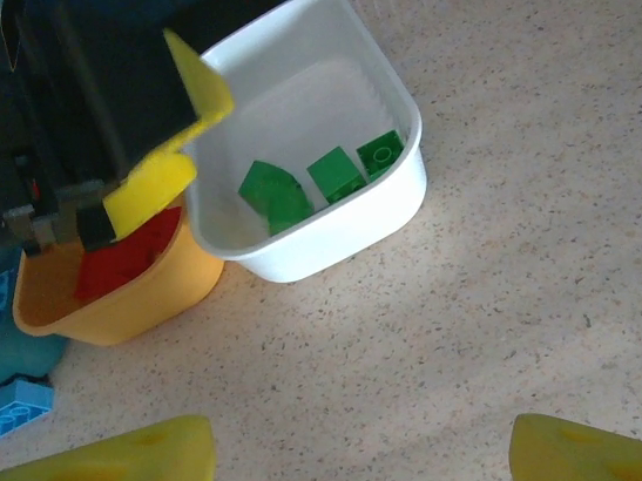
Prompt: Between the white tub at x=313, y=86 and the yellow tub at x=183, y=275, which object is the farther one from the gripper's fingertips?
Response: the white tub

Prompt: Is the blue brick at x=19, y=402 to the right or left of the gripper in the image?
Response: left

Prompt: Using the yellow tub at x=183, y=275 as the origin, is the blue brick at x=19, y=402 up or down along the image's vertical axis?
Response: down

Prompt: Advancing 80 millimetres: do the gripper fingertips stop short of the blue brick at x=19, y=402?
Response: yes

